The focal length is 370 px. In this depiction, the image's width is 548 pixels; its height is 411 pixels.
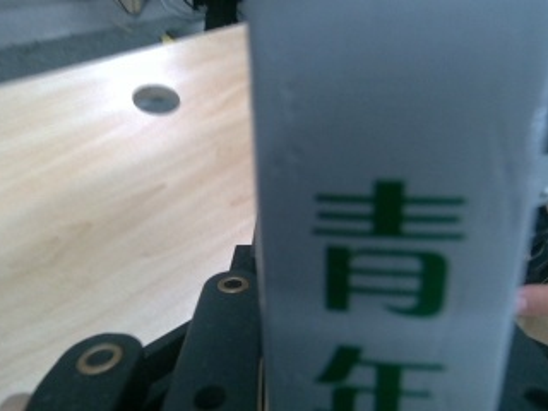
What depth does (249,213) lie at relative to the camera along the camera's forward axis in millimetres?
350

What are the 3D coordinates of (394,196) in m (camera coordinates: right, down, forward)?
(0.014, -0.001, 0.043)

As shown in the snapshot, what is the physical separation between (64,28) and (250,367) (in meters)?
1.690

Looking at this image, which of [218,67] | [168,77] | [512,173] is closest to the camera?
[512,173]

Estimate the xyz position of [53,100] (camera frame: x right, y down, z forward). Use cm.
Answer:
(-21.9, -10.5, 37.2)

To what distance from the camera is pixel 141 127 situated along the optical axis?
0.380 meters

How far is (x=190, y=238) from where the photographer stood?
1.045 ft

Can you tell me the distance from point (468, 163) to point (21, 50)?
1594 mm

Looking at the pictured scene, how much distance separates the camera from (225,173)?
0.371m

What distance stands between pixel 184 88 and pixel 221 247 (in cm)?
21.4

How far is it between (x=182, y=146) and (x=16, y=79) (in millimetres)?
1131

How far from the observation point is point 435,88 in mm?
39

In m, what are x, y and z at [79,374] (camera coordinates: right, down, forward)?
(-0.032, 0.028, 0.062)

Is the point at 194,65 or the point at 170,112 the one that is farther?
the point at 194,65

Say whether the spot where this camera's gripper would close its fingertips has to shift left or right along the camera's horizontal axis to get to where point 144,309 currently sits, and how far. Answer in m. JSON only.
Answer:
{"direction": "left", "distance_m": 0.109}

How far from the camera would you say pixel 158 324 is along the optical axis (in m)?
0.271

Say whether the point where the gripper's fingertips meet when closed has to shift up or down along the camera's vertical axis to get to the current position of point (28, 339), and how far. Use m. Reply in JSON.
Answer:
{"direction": "down", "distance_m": 0.082}

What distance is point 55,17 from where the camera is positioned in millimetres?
1414

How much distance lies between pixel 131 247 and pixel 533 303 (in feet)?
1.021

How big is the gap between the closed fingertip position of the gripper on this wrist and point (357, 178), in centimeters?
6.9

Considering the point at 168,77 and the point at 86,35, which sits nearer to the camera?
the point at 168,77

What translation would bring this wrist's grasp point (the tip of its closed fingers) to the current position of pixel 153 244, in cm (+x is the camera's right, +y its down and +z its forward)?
(-11.3, 2.5, 19.5)

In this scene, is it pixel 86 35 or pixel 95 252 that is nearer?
pixel 95 252

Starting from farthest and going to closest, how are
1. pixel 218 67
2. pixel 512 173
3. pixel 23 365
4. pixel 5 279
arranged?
pixel 218 67 > pixel 5 279 > pixel 23 365 > pixel 512 173

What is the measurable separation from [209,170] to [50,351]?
19.9 cm

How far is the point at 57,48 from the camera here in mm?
1318

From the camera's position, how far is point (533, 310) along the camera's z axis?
0.269 metres
